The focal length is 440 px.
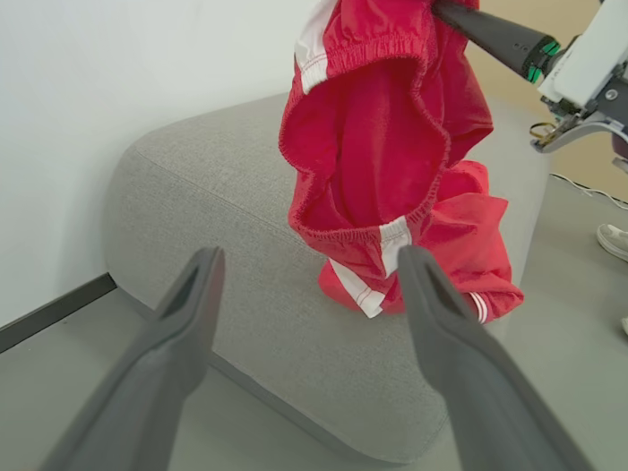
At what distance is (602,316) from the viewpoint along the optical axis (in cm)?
108.2

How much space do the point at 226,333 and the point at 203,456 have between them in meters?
0.175

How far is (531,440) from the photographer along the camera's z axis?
0.193ft

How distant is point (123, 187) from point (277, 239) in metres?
0.245

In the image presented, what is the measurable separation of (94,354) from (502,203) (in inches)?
24.60

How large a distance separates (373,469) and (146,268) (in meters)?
0.426

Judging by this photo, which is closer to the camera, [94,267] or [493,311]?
[493,311]

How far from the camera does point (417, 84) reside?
0.844ft

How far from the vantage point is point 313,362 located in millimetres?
515

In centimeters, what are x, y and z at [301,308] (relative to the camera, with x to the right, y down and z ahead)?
(-1.4, 8.1, 49.5)

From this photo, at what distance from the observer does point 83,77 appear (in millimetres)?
544

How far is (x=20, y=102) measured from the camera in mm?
494

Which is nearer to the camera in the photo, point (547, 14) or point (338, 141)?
point (338, 141)

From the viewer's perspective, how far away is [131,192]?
58.4 centimetres

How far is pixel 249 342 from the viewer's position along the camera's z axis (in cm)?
55.6

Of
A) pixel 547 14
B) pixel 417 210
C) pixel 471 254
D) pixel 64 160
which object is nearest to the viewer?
pixel 417 210

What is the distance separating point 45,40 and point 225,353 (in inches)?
17.23

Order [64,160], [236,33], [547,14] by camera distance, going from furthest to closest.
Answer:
[547,14]
[236,33]
[64,160]

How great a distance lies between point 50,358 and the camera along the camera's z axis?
670 mm

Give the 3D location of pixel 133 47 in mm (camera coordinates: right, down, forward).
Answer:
(-245, -255, 579)

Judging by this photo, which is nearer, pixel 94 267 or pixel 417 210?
pixel 417 210

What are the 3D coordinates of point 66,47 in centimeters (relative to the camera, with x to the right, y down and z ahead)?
(-29.5, -22.4, 50.4)

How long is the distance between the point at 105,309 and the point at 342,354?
47.8cm
